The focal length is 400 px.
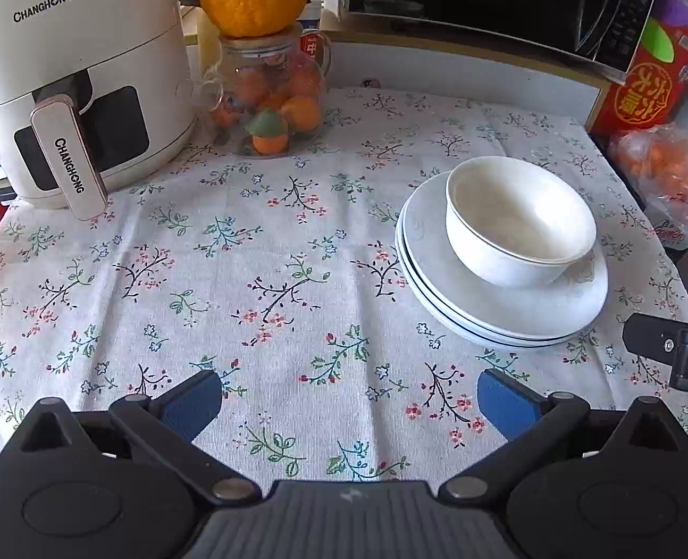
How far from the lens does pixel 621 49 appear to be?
411 millimetres

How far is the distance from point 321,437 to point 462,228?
160mm

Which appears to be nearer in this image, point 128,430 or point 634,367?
point 128,430

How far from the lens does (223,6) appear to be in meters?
0.265

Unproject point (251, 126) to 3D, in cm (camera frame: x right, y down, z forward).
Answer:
(-9.2, -15.1, 36.5)

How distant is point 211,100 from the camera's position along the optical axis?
33.5cm

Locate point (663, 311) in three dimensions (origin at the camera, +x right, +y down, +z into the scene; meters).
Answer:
(0.333, 0.034, 0.311)

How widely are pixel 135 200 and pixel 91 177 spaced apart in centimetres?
7.1

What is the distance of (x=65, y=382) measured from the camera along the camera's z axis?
232 millimetres

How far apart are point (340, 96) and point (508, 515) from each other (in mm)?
514

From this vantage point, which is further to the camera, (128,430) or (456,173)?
(456,173)

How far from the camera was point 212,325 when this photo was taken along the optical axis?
0.898ft

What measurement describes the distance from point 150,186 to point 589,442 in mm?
392

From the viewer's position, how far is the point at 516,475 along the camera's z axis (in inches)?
2.36

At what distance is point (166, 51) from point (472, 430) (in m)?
0.405

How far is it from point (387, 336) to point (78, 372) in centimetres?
23.1

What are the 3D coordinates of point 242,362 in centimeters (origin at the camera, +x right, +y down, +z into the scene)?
(-6.9, 5.6, 25.9)

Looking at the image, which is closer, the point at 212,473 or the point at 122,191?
the point at 212,473

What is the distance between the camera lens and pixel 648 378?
10.44 inches

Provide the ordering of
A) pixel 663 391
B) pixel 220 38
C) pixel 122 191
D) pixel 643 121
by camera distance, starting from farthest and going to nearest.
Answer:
pixel 643 121
pixel 122 191
pixel 220 38
pixel 663 391

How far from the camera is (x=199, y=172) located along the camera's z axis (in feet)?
1.214

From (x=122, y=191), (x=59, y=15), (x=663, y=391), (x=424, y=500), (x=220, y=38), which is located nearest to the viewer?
(x=424, y=500)

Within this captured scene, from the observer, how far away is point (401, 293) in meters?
0.305
